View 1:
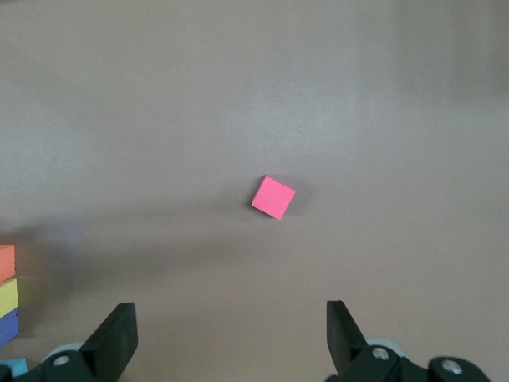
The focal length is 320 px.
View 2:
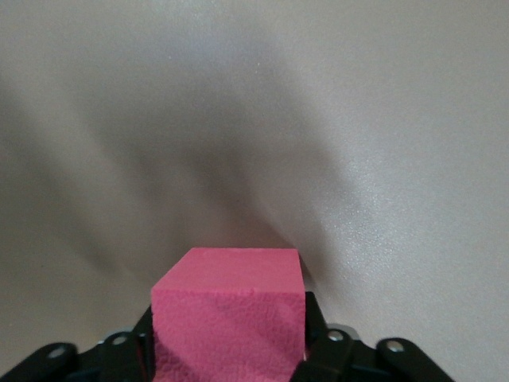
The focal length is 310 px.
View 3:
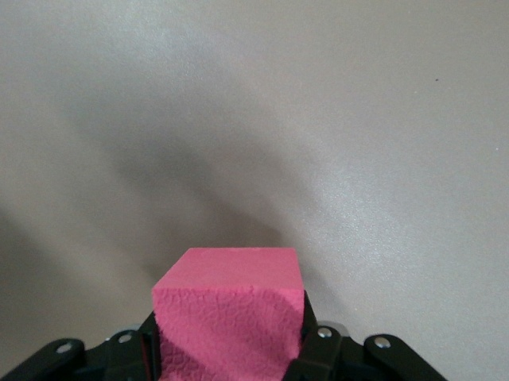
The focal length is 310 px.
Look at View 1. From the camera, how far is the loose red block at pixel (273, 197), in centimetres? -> 58.4 centimeters.
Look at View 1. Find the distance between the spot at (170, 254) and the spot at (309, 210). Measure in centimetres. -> 29.4 centimeters.
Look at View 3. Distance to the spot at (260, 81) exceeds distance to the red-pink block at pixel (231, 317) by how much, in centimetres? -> 8.1 centimeters.
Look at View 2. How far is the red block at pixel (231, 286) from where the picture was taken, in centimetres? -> 11.8 centimeters.
